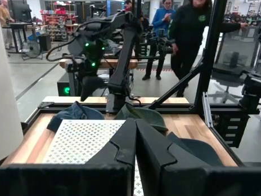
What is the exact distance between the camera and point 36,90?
10.427 ft

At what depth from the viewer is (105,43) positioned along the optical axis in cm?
59.7

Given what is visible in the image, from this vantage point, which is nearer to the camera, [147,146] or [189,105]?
[147,146]

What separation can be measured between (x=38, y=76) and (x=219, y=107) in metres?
3.89

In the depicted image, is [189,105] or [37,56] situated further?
[37,56]

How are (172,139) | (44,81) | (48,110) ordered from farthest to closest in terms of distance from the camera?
(44,81) > (48,110) > (172,139)

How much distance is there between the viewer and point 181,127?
2.499 ft

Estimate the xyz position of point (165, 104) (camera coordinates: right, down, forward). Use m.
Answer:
(0.166, 0.032, 0.898)

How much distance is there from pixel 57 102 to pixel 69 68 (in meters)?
0.38

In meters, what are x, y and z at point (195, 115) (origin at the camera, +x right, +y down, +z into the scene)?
(0.297, 0.079, 0.856)

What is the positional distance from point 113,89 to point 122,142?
0.71 meters

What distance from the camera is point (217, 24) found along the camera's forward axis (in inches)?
27.37

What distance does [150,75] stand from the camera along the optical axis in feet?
13.02

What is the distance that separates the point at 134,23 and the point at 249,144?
2142 mm

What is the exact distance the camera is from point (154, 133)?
0.276 feet

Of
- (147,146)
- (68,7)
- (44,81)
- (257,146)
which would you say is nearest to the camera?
(147,146)

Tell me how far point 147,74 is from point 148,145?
147.46 inches

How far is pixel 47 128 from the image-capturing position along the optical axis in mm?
709

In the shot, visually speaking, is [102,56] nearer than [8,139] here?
No

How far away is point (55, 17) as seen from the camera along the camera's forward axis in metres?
5.27

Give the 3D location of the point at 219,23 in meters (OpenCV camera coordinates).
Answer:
(0.327, -0.276, 0.694)

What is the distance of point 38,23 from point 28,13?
0.38 m

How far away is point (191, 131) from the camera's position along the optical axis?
735mm
